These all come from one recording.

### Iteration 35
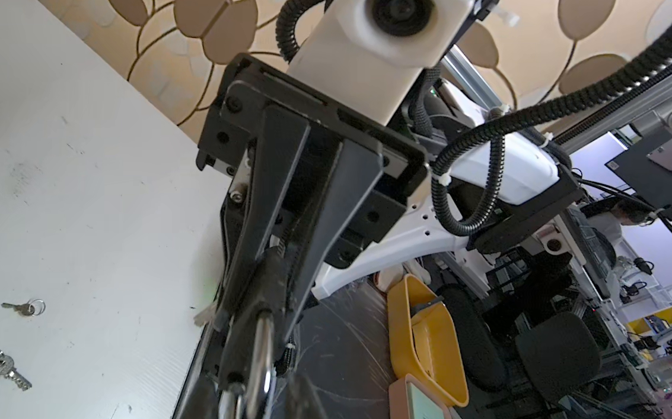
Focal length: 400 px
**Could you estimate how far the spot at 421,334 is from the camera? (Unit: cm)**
98

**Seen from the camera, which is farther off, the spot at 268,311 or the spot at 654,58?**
spot at 654,58

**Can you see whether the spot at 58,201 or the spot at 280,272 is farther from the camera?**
spot at 58,201

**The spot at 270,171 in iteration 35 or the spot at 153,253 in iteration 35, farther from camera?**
spot at 153,253 in iteration 35


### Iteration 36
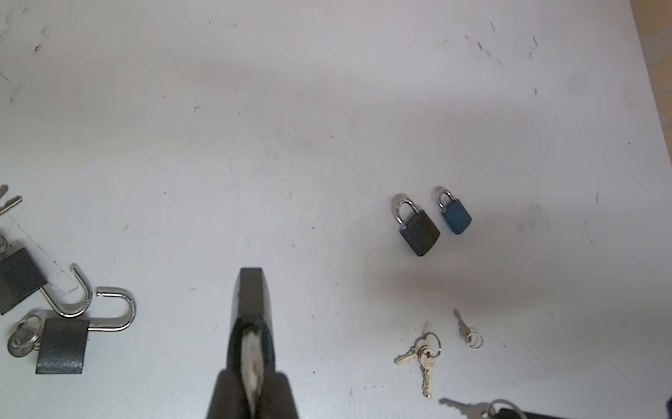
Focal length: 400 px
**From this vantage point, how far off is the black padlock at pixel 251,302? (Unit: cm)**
11


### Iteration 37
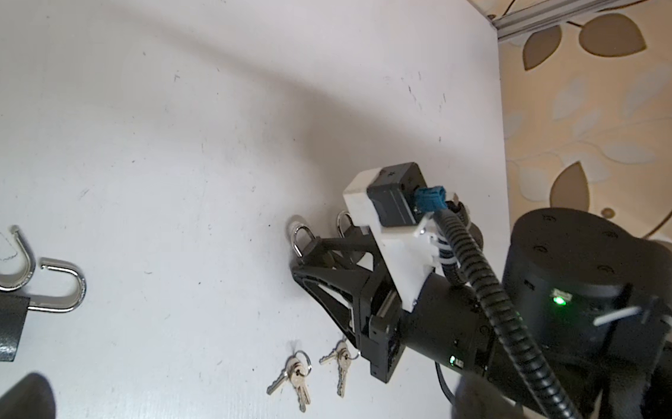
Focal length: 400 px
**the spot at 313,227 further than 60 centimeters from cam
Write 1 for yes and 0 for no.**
0

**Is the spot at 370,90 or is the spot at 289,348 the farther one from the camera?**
spot at 370,90


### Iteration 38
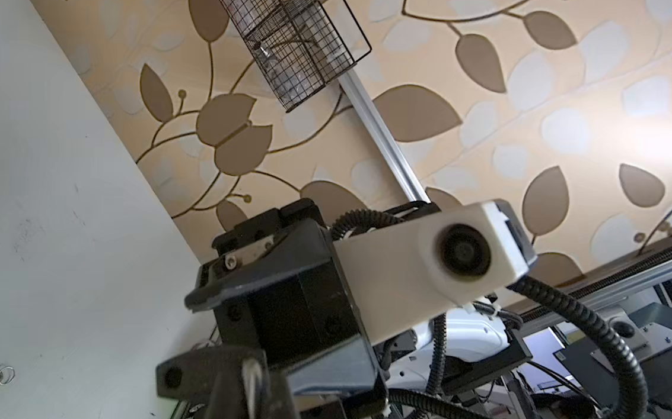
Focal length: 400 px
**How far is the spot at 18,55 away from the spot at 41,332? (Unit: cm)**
41

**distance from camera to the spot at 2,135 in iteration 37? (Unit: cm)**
19

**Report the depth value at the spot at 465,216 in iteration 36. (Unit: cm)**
44

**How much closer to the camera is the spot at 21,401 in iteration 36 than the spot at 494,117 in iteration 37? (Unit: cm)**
54

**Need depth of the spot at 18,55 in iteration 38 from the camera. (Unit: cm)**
52

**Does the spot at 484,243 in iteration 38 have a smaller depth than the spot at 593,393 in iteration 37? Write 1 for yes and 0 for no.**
1

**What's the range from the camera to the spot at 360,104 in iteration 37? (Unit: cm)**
47

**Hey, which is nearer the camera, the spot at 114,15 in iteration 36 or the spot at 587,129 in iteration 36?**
spot at 114,15 in iteration 36

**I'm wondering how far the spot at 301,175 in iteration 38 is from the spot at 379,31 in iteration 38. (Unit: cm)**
27

